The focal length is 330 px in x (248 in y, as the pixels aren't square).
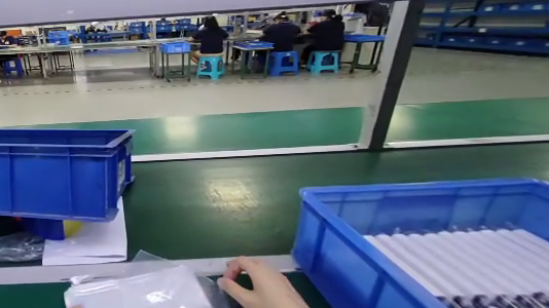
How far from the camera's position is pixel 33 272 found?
480mm

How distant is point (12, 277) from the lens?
1.510 ft

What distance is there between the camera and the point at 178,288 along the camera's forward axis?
52.2 centimetres

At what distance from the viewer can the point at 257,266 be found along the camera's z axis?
529mm

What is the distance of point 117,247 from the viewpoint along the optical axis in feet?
1.89
